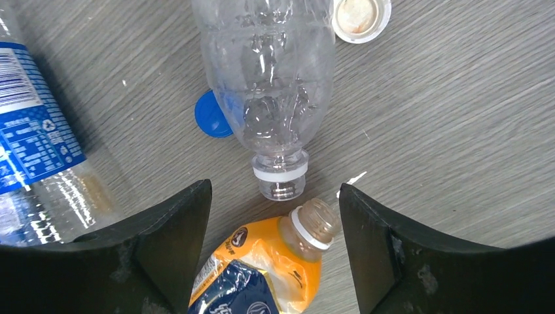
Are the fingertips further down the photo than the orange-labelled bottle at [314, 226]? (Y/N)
N.
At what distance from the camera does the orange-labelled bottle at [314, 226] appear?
Roughly 16.4cm.
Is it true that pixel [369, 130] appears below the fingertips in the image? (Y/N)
N.
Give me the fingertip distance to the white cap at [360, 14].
Roughly 10.5cm.
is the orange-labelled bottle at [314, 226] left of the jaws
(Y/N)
N.
